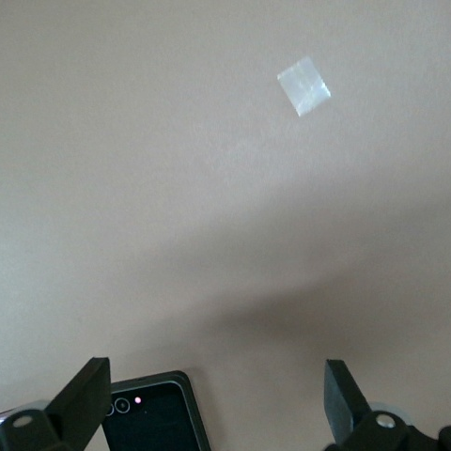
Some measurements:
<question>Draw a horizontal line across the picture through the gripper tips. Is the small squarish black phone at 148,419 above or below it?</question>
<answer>below</answer>
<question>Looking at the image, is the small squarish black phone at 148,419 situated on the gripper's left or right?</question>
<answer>left</answer>
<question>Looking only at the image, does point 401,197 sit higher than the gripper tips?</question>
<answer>yes</answer>
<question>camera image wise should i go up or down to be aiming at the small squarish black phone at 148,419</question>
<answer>down</answer>
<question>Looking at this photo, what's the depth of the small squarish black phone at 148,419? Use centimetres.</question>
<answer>26.9</answer>
